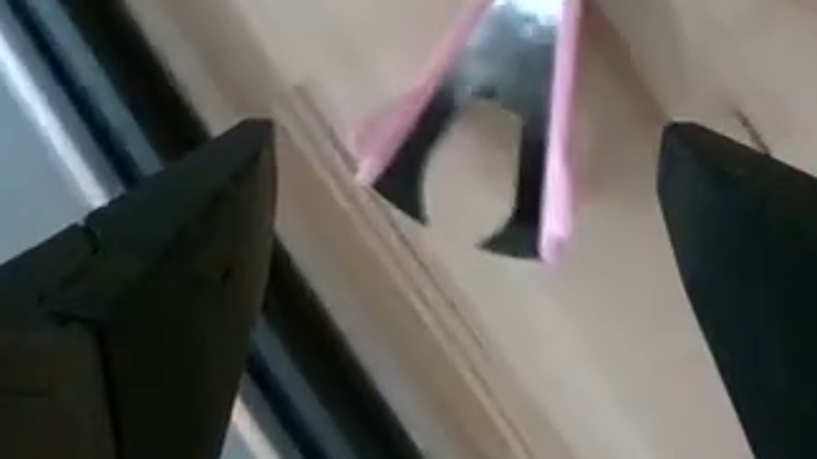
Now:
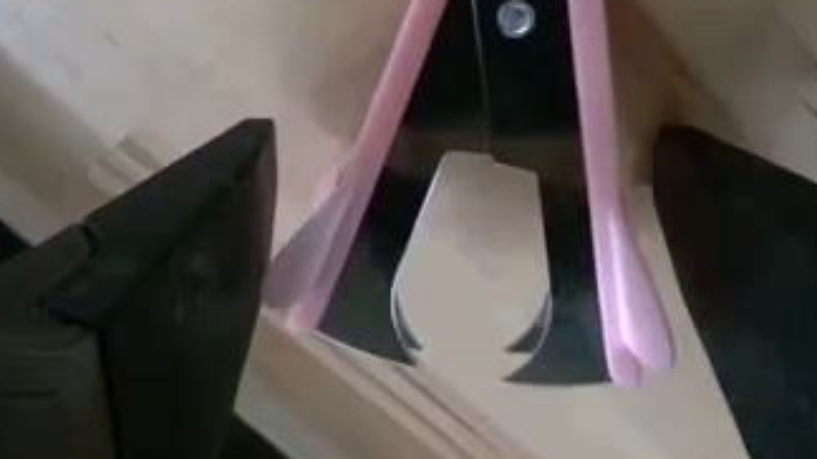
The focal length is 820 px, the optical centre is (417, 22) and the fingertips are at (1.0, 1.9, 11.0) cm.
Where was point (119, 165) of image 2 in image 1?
[290, 103]
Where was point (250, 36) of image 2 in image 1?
[385, 27]
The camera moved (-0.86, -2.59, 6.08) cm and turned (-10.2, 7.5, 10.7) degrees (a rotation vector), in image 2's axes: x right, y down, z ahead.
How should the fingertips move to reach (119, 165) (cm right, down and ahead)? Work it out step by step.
Same point in image 1: (290, 103)
Lens distortion: small
Without the rotation = (290, 103) rotated by (10.2, -7.5, -10.7) degrees = (182, -10)
Shift in y = -10 - 165 = -175 px
Pixels from centre = -10 - 22 = -32 px
Depth = (focal length · move down - pixels from centre · move ahead) / shift = (820 · (-2.59) - (-32) · 6.08) / (-175) = (-2123.8 - (-194.56)) / (-175) = -1929.24 / (-175) = 11.0 cm
Right of the camera = (x - centre x) · depth / focal length = (119 - 417) · 11.0 / 820 = -4.0 cm
Down from the camera = (y - centre y) · depth / focal length = (165 - 22) · 11.0 / 820 = 1.9 cm
Offset = (right, down, depth) - fingertips = (-4.0, 1.9, 11.0) - (1.0, 1.9, 11.0) = (-5.0, 0.0, 0.0) cm
If I closed now, would that point be between the fingertips? no
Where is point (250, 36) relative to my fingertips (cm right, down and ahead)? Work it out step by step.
Same point in image 1: (385, 27)
Lens distortion: small
Without the rotation = (385, 27) rotated by (10.2, -7.5, -10.7) degrees = (263, -104)
Shift in y = -104 - 36 = -140 px
Pixels from centre = -104 - 22 = -126 px
Depth = (focal length · move down - pixels from centre · move ahead) / shift = (820 · (-2.59) - (-126) · 6.08) / (-140) = (-2123.8 - (-766.08)) / (-140) = -1357.72 / (-140) = 9.7 cm
Right of the camera = (x - centre x) · depth / focal length = (250 - 417) · 9.7 / 820 = -2.0 cm
Down from the camera = (y - centre y) · depth / focal length = (36 - 22) · 9.7 / 820 = 0.2 cm
Offset = (right, down, depth) - fingertips = (-2.0, 0.2, 9.7) - (1.0, 1.9, 11.0) = (-3.0, -1.7, -1.3) cm
If I closed now, would that point be between the fingertips? no
